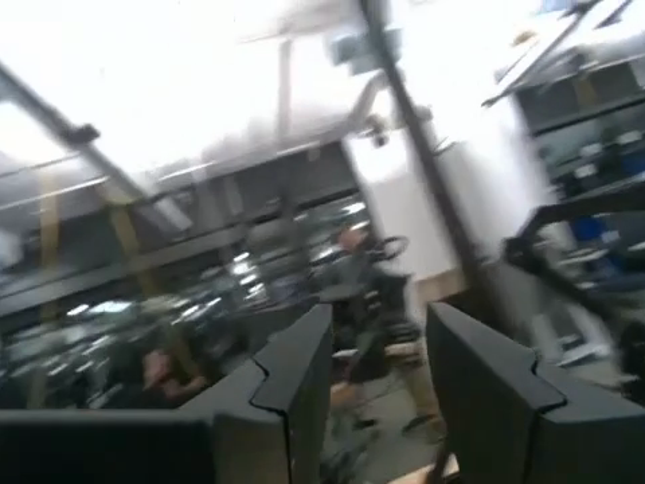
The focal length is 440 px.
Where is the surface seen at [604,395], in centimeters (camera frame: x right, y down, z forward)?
(4.0, 2.2, 5.9)

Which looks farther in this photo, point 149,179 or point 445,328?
point 149,179

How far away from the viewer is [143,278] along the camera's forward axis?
15.335 feet

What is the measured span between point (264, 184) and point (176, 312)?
1701mm

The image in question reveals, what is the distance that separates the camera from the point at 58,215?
478.3 cm

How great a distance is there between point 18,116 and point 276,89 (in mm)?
2023

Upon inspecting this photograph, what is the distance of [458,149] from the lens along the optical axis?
15.520 feet

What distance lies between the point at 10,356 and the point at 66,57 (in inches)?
121.44

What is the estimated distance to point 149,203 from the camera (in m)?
4.77

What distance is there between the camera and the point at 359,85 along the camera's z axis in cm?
428.0

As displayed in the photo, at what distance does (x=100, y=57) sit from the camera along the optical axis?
3095 millimetres

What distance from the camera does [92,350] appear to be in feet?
14.55

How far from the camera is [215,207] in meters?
4.94

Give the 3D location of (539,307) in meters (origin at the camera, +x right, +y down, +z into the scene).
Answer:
(1.228, 0.368, 2.388)

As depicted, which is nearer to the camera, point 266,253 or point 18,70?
point 18,70

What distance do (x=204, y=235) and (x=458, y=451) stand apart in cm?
494.6

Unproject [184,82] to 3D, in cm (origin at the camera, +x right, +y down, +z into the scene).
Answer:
(-110.9, -128.8, 357.3)

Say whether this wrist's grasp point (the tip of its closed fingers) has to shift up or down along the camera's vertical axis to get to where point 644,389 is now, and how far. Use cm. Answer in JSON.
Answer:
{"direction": "down", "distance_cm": 25.0}

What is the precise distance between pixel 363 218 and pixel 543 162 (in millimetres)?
1980

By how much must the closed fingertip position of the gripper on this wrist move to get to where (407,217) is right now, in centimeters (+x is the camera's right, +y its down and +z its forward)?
(95.2, -30.1, 477.7)

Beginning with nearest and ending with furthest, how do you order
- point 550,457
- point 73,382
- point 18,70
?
point 550,457 < point 18,70 < point 73,382

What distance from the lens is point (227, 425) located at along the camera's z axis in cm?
3.8

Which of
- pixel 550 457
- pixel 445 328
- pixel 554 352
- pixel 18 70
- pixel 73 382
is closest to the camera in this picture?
pixel 550 457

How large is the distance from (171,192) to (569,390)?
16.858ft

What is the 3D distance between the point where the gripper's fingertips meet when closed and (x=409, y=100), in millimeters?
736

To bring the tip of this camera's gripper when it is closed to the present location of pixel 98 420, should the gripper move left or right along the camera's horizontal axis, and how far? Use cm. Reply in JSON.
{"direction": "left", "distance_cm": 3.3}
